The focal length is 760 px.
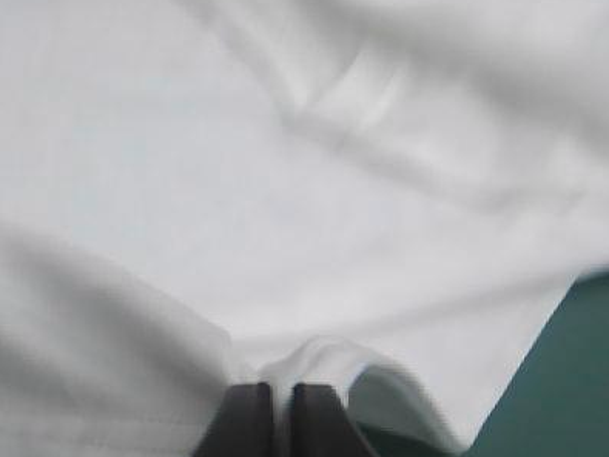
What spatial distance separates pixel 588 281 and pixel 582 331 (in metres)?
0.02

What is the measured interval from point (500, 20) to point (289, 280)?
15.2 centimetres

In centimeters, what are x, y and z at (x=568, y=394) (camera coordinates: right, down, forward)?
(10.2, 6.4, 30.1)

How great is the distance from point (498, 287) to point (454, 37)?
0.11 metres

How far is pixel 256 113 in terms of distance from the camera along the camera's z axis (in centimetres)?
33.9

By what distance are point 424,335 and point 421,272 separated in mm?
25

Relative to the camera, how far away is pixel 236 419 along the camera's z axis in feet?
0.34

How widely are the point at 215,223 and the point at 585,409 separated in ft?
0.53

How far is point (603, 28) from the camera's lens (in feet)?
1.16

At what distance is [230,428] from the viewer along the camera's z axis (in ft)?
0.33

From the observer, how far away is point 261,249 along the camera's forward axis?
1.009 ft

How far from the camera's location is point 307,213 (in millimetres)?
318

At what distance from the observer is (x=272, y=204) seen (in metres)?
0.32

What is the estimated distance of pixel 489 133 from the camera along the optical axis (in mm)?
340

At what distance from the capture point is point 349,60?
346 mm

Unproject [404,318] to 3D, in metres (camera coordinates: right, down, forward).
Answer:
(0.039, 0.035, 0.299)

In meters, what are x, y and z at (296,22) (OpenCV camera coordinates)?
(-0.004, -0.094, 0.351)

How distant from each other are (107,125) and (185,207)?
53mm
